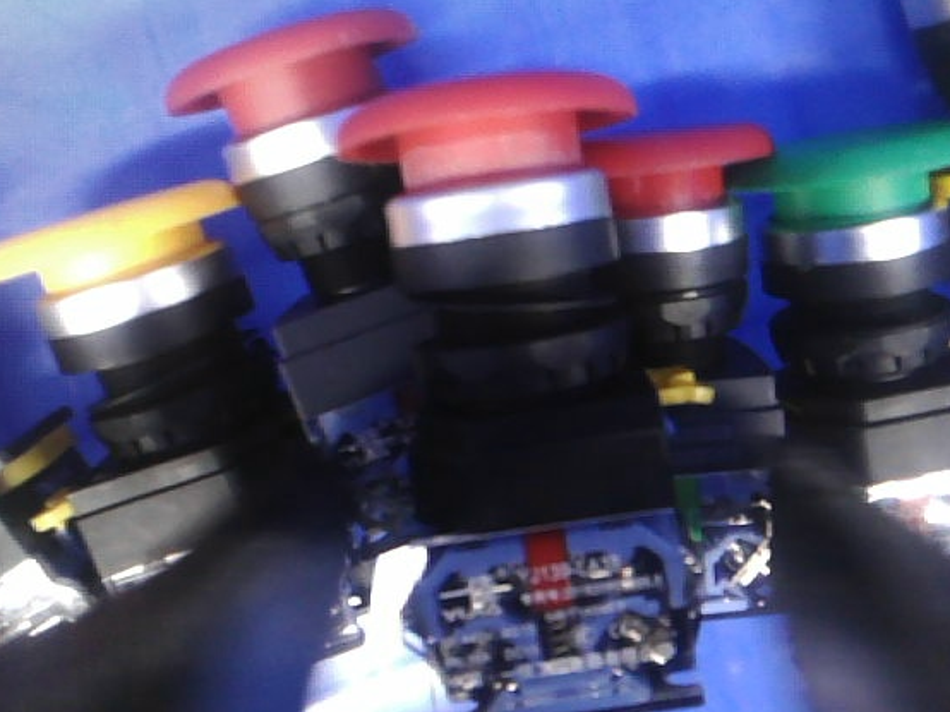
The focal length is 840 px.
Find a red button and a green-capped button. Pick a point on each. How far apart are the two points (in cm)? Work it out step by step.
Red button: at (312, 67), depth ≈ 11.8 cm
Green-capped button: at (858, 179), depth ≈ 12.2 cm
Offset across the image ≈ 7.9 cm
Depth offset = 12.2 - 11.8 = 0.4 cm
Total distance = √(offset across the image² + depth offset²) = √(7.9² + 0.4²) = 7.9 cm
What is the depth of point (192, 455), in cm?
12.5
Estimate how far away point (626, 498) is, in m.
0.10
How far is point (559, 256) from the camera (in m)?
0.10
